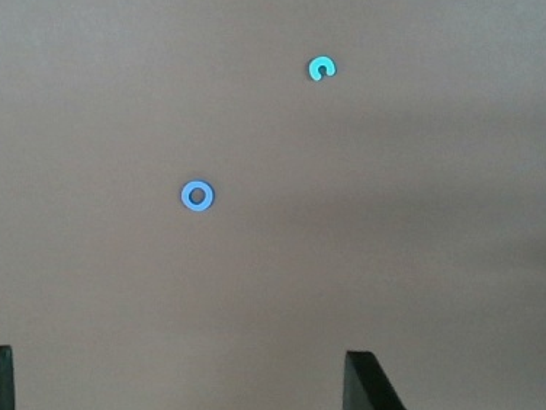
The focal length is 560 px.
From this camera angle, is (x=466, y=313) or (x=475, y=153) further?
(x=466, y=313)

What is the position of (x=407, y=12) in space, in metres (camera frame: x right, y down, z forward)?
(0.134, -0.193, 0.567)

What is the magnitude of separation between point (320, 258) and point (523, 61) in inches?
11.41

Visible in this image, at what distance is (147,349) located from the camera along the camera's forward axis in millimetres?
636

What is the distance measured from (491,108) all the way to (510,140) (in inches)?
1.58

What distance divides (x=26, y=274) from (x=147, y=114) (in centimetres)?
22.4

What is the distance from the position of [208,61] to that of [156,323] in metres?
0.293

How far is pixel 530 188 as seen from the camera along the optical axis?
624 millimetres

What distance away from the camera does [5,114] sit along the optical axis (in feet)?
1.830

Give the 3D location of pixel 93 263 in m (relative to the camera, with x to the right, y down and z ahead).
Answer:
(-0.197, 0.064, 0.606)

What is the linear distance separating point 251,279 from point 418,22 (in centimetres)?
31.9

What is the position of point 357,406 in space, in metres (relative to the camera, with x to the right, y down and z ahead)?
(0.020, 0.048, 0.141)

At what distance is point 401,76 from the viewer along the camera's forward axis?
1.912ft

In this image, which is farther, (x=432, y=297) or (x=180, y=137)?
(x=432, y=297)

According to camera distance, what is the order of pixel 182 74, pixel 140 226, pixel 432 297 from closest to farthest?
1. pixel 182 74
2. pixel 140 226
3. pixel 432 297

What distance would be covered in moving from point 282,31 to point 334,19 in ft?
0.176

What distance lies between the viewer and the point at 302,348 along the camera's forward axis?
64.9 centimetres

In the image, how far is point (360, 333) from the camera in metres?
0.651

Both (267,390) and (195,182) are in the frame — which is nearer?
(195,182)

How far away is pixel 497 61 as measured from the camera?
58.7 centimetres

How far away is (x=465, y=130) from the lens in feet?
1.977

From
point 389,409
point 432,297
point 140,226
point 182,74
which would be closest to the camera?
point 389,409

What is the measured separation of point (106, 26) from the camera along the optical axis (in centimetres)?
54.5
